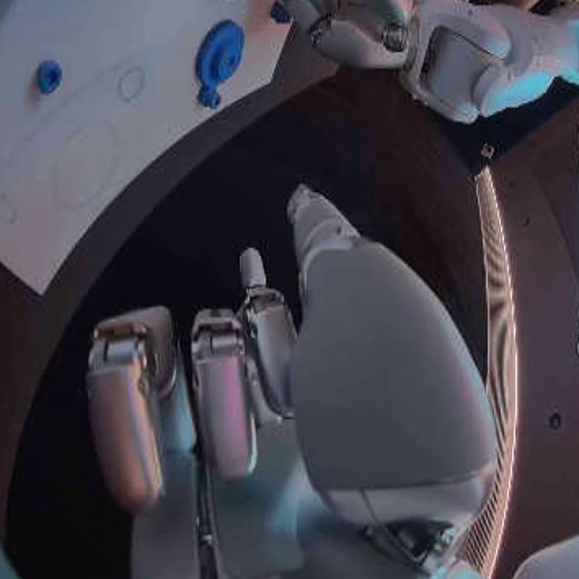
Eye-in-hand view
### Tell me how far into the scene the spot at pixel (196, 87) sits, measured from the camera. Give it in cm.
I'd say 19.1 cm.

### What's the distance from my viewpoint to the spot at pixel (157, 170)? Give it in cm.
It's about 23.9 cm away.

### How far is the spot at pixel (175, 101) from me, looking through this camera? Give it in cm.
The spot at pixel (175, 101) sits about 17.9 cm away.

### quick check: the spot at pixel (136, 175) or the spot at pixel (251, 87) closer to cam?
The spot at pixel (136, 175) is closer.

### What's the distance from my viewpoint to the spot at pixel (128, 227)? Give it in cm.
It's roughly 23.9 cm from the lens.

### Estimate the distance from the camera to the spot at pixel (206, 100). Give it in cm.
20.4 cm, roughly.

